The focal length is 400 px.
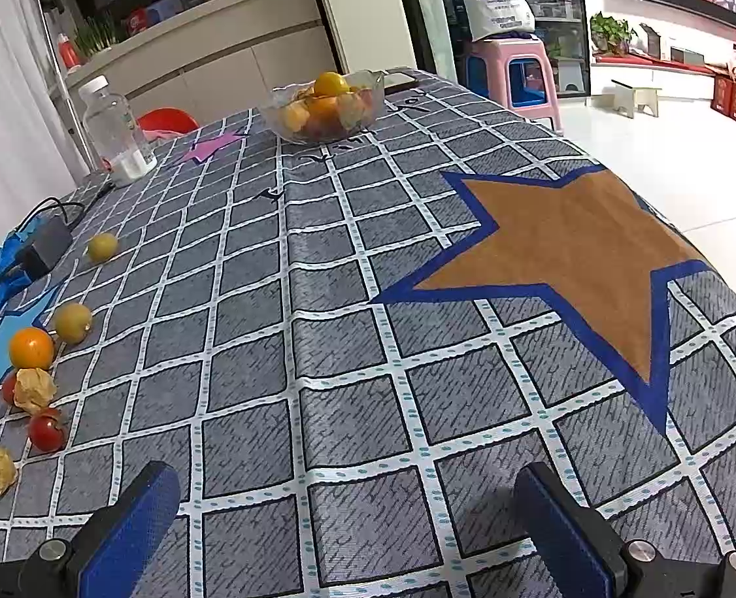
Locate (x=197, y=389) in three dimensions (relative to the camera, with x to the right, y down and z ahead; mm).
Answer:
(-75, 39, 164)

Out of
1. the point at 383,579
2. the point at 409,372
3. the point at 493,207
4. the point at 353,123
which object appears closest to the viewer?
the point at 383,579

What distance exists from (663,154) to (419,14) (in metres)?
1.178

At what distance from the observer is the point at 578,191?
8.20 inches

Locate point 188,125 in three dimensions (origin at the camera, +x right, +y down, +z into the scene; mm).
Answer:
(-607, -622, 1220)

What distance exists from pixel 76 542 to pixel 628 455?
0.508 ft

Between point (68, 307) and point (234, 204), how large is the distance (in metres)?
0.148

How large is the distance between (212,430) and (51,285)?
0.298 m

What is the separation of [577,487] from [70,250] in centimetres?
48.3

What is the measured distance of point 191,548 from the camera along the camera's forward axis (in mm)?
110

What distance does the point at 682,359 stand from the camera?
120 mm

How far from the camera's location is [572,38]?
5.332ft

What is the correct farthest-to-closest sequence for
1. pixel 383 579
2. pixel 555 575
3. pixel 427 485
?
1. pixel 427 485
2. pixel 383 579
3. pixel 555 575

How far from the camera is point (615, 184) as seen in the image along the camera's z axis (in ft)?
0.674

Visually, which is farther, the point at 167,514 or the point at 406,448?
the point at 406,448

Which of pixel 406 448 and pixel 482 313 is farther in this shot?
pixel 482 313

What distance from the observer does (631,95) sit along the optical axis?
5.428ft

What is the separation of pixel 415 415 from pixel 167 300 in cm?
16.8

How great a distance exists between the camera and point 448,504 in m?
0.110

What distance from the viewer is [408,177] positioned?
0.880 feet

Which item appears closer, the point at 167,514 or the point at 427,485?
the point at 167,514

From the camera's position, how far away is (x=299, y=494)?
0.120 m

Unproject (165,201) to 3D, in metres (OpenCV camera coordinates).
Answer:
(-0.197, -0.102, 0.357)
